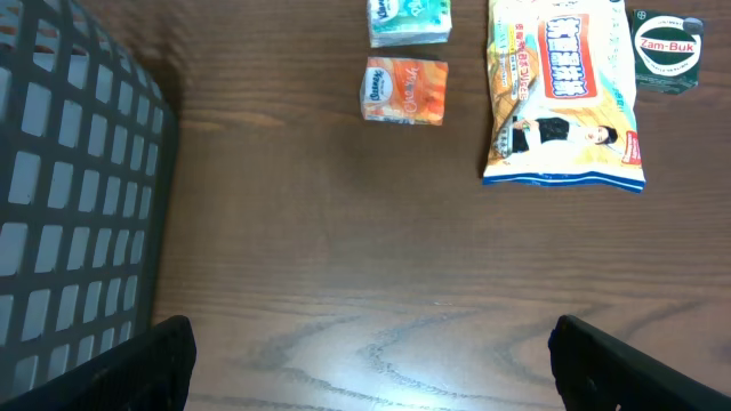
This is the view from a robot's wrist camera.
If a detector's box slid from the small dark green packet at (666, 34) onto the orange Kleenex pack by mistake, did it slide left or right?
Left.
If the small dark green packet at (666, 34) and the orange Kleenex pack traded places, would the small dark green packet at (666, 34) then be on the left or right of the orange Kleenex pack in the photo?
Left.
